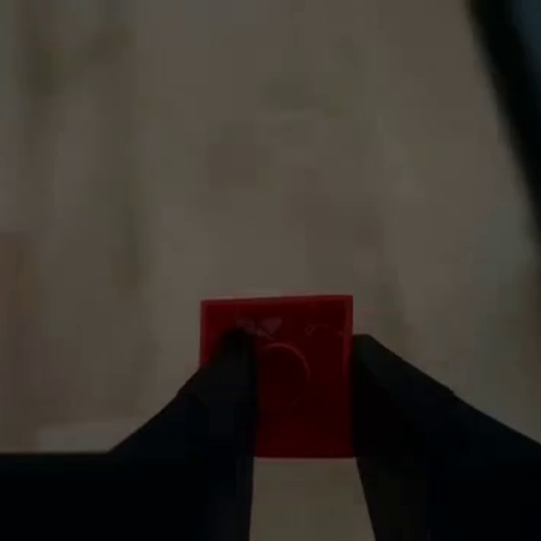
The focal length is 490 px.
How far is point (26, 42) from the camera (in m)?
0.23
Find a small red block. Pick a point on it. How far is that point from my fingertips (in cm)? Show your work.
Where the fingertips would meet: at (305, 360), depth: about 11.0 cm
Small red block: at (298, 325), depth: about 10.0 cm
Ahead = object depth - fingertip depth = 10.0 - 11.0 = -1.0 cm
Right of the fingertips: about -0.2 cm
Down from the fingertips: about -0.9 cm
Distance = sqrt(ahead^2 + right^2 + down^2) = sqrt((-1.0)^2 + (-0.2)^2 + (-0.9)^2) = 1.4 cm
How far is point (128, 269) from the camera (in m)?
0.19
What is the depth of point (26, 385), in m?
0.18
